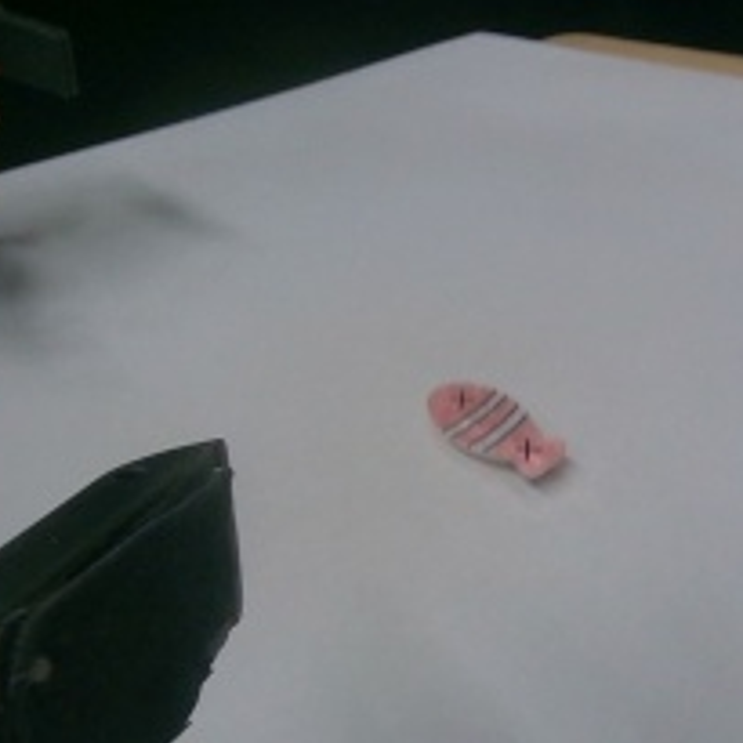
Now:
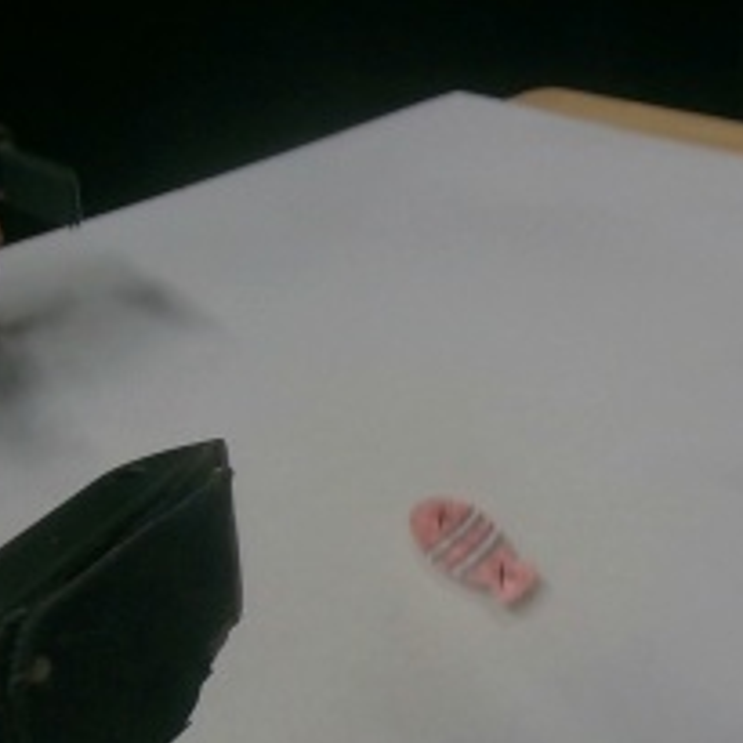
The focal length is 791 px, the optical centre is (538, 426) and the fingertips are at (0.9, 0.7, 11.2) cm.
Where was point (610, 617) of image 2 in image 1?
[644, 491]
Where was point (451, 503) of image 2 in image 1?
[472, 387]
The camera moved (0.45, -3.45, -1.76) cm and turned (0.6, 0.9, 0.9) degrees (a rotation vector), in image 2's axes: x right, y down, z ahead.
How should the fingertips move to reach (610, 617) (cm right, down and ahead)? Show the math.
Match in image 1: (644, 491)
Lens distortion: small
With the camera's turn undone = (644, 491) rotated by (-0.6, -0.9, -0.9) degrees = (633, 498)
Shift in y = 498 - 617 = -119 px
Pixels from centre = 498 - 426 = 72 px
Depth = (focal length · move down - pixels from centre · move ahead) / shift = (791 · (-3.45) - 72 · (-1.76)) / (-119) = (-2728.95 - (-126.72)) / (-119) = -2602.23 / (-119) = 21.9 cm
Right of the camera = (x - centre x) · depth / focal length = (610 - 538) · 21.9 / 791 = 2.0 cm
Down from the camera = (y - centre y) · depth / focal length = (617 - 426) · 21.9 / 791 = 5.3 cm
Offset = (right, down, depth) - fingertips = (2.0, 5.3, 21.9) - (0.9, 0.7, 11.2) = (1.1, 4.6, 10.7) cm
Is that point where the fingertips would close? no
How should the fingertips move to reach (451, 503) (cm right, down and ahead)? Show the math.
Match in image 1: (472, 387)
Lens distortion: small
With the camera's turn undone = (472, 387) rotated by (-0.6, -0.9, -0.9) degrees = (459, 396)
Shift in y = 396 - 503 = -107 px
Pixels from centre = 396 - 426 = -30 px
Depth = (focal length · move down - pixels from centre · move ahead) / shift = (791 · (-3.45) - (-30) · (-1.76)) / (-107) = (-2728.95 - 52.8) / (-107) = -2781.75 / (-107) = 26.0 cm
Right of the camera = (x - centre x) · depth / focal length = (451 - 538) · 26.0 / 791 = -2.9 cm
Down from the camera = (y - centre y) · depth / focal length = (503 - 426) · 26.0 / 791 = 2.5 cm
Offset = (right, down, depth) - fingertips = (-2.9, 2.5, 26.0) - (0.9, 0.7, 11.2) = (-3.8, 1.8, 14.8) cm
Is that point where the fingertips would close? no
